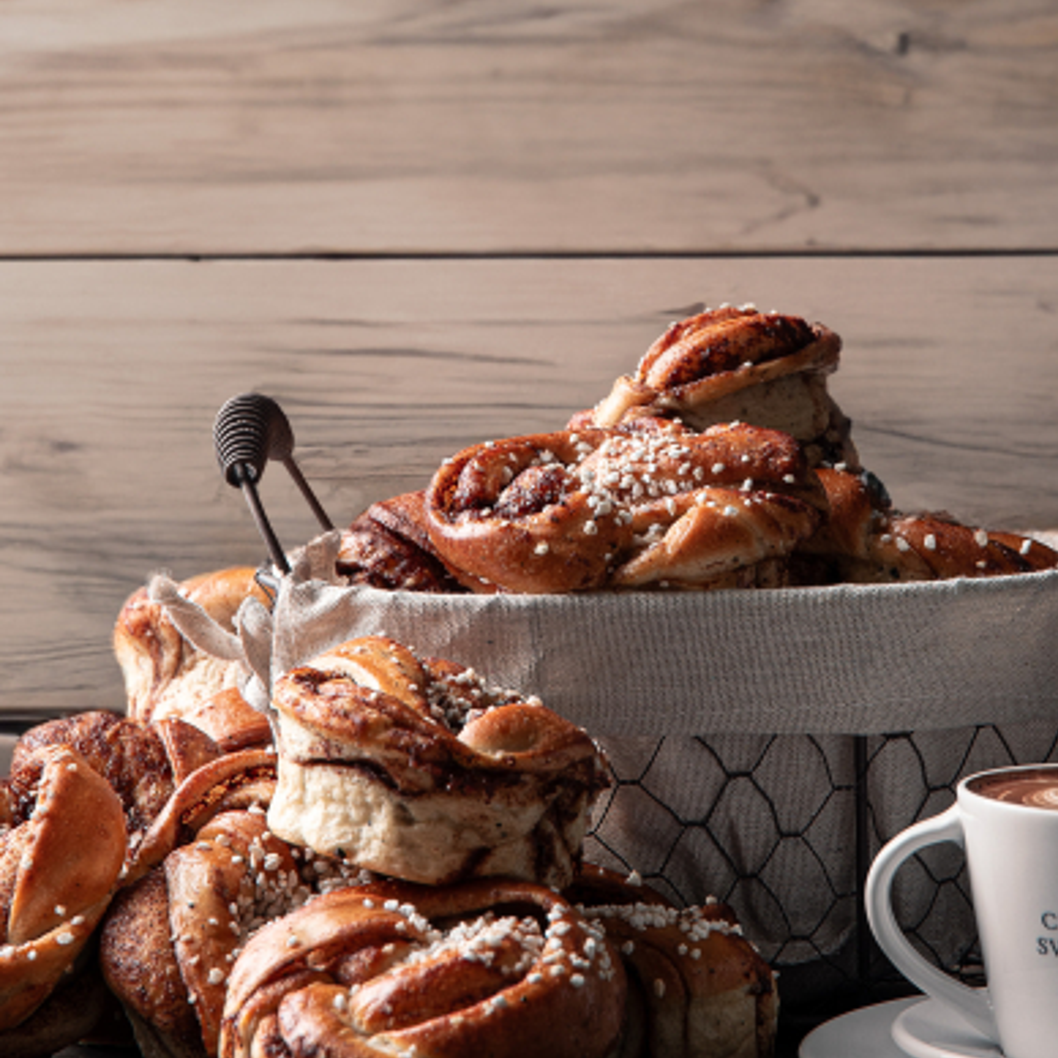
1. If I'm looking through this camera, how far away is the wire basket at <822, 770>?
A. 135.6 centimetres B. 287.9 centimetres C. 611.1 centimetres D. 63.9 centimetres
D
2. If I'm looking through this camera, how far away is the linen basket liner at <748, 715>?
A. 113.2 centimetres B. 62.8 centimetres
B
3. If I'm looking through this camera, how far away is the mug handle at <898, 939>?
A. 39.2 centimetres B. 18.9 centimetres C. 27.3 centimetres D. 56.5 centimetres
D
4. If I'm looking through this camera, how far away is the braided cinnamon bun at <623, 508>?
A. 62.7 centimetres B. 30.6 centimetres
A
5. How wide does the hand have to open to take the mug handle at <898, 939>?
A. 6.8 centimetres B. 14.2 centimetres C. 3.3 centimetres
C
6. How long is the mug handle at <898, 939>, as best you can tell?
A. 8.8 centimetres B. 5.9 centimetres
B
